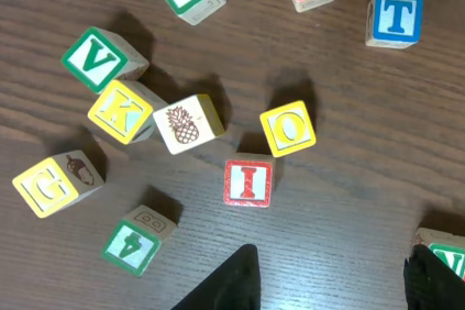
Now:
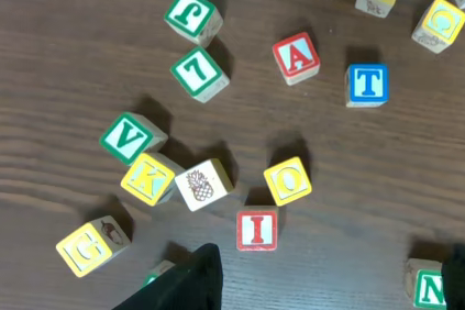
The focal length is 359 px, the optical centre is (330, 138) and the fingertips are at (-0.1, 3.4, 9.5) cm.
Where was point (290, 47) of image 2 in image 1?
out of view
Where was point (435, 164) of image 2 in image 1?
[463, 123]
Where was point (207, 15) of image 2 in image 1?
out of view
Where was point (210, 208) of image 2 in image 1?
[196, 152]
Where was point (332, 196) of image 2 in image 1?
[339, 150]
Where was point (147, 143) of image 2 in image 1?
[120, 68]
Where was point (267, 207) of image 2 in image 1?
[262, 156]
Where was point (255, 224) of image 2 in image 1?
[246, 176]
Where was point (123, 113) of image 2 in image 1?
[91, 28]
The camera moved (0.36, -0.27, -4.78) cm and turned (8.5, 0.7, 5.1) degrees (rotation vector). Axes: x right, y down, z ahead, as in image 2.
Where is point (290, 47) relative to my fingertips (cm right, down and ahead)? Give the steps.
Match in image 1: out of view, so can't triangulate
Depth ≈ 27.9 cm
Right of the camera = (x - centre x) * depth / focal length = (290 - 330) * 27.9 / 359 = -3.1 cm
Down from the camera = (y - centre y) * depth / focal length = (47 - 138) * 27.9 / 359 = -7.1 cm
From the fingertips = (right, down, depth) - fingertips = (-3.1, -7.1, 27.9) - (-0.1, 3.4, 9.5) = (-3.0, -10.5, 18.4) cm
If I closed now, would that point be between the fingertips? no
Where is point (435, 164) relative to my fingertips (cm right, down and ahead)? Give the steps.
Match in image 1: (463, 123)
Lens distortion: small
Without the rotation = (463, 123) rotated by (-8.5, -0.7, -5.1) degrees = (459, 165)
Disparity in x = 459 - 435 = 24 px
Pixels from centre = 459 - 330 = 129 px
Depth = (focal length * move right - pixels from centre * move ahead) / disparity = (359 * 0.36 - 129 * (-4.78)) / 24 = (129.24 - (-616.62)) / 24 = 745.86 / 24 = 31.1 cm
Right of the camera = (x - centre x) * depth / focal length = (435 - 330) * 31.1 / 359 = 9.1 cm
Down from the camera = (y - centre y) * depth / focal length = (164 - 138) * 31.1 / 359 = 2.3 cm
From the fingertips = (right, down, depth) - fingertips = (9.1, 2.3, 31.1) - (-0.1, 3.4, 9.5) = (9.2, -1.1, 21.6) cm
If I closed now, would that point be between the fingertips? no
